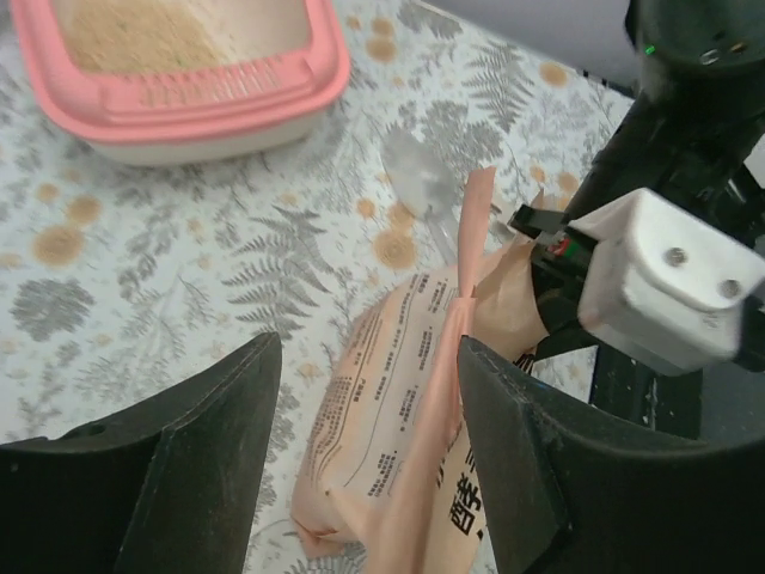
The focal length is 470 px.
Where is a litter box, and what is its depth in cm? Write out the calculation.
Pixel: (280, 68)
Opposite edges: (31, 82), (347, 82)
Span in the image = 347 − 31 = 316 px
True span ≈ 26.6 cm
Distance from the camera = focal length × true span / span in the image = 470 × 26.6 / 316 = 39.6 cm
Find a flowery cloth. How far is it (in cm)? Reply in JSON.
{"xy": [139, 274], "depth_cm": 42.5}
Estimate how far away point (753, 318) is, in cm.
14.0
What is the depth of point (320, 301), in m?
0.448
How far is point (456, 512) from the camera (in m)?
0.221
